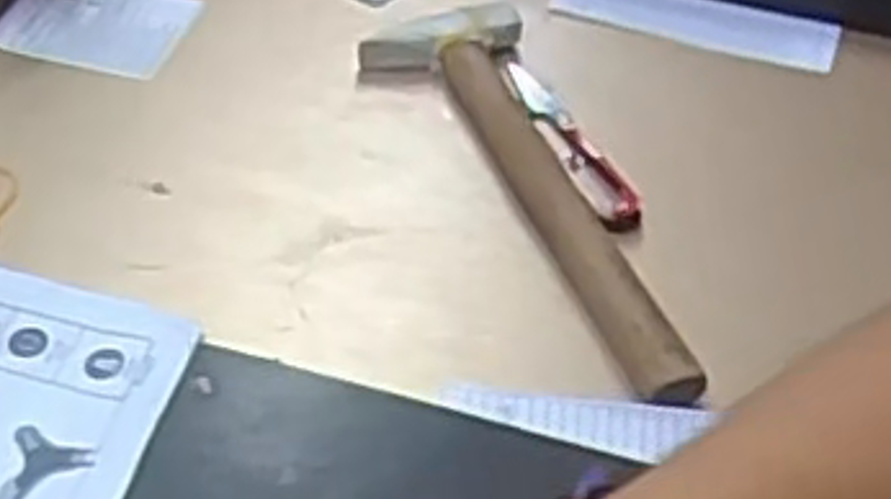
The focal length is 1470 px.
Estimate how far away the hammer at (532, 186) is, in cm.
64.6
